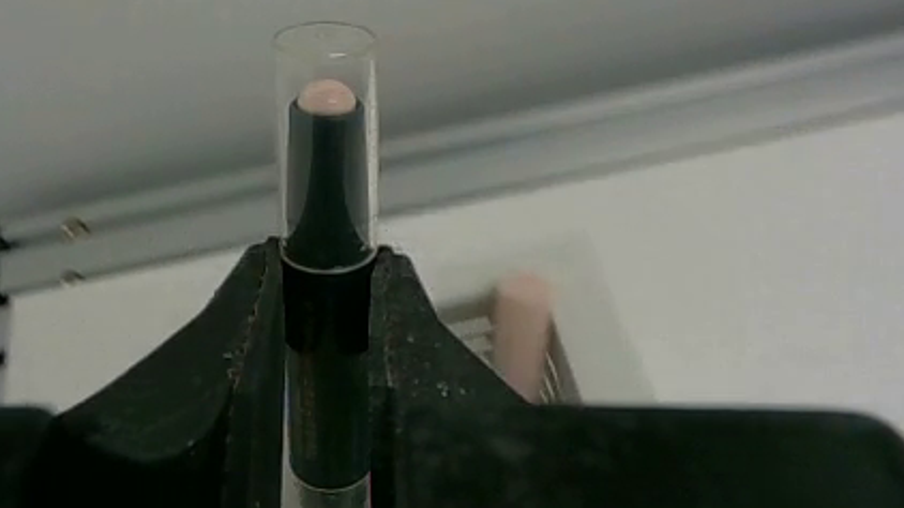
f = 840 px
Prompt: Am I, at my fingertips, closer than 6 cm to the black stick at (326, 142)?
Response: yes

